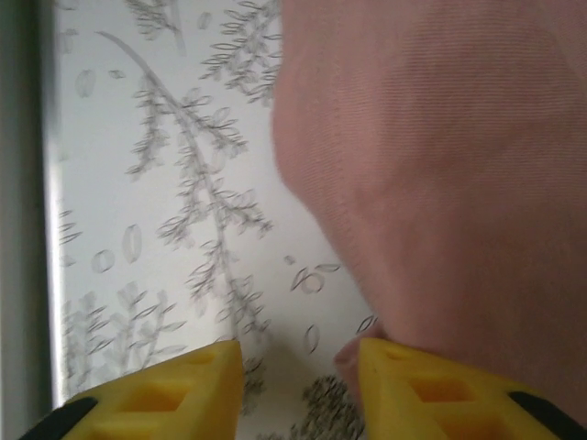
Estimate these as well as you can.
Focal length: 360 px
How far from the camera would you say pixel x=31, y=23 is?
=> about 12.1 centimetres
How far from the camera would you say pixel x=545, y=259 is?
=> about 8.9 centimetres
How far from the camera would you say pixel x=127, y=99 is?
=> about 11.7 centimetres
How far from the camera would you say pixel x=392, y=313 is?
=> about 9.1 centimetres
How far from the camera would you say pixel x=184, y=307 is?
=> about 11.0 centimetres
